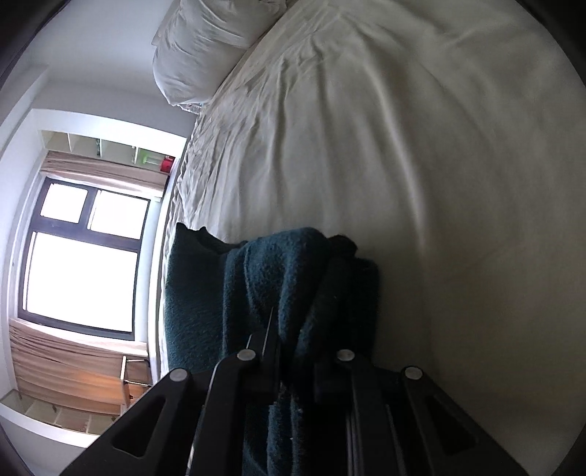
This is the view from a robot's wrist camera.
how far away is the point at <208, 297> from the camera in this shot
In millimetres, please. 168 millimetres
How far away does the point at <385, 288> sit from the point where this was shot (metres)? 0.101 metres
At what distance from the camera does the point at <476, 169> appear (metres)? 0.069 metres
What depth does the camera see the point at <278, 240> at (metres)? 0.118 metres
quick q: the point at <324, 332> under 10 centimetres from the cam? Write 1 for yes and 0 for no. 1
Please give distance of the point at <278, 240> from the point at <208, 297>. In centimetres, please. 8.7 centimetres
